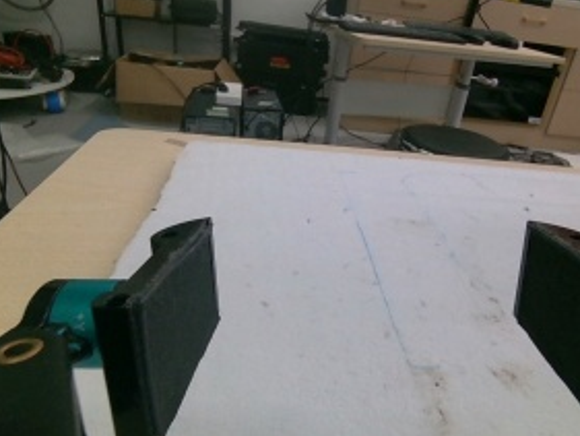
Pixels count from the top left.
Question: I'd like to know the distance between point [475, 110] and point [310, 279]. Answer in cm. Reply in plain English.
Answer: Between point [475, 110] and point [310, 279], the distance is 278.2 cm.

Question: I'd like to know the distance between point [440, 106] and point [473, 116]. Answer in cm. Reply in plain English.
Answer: Between point [440, 106] and point [473, 116], the distance is 82.9 cm.

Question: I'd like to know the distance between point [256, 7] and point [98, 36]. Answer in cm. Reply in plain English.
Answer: Between point [256, 7] and point [98, 36], the distance is 99.5 cm.

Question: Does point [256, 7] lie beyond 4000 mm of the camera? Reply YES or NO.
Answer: NO

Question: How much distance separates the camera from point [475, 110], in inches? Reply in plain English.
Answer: The distance from the camera to point [475, 110] is 105.7 in.

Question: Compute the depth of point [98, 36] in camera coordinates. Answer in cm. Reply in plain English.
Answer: Point [98, 36] has a depth from the camera of 286.8 cm.

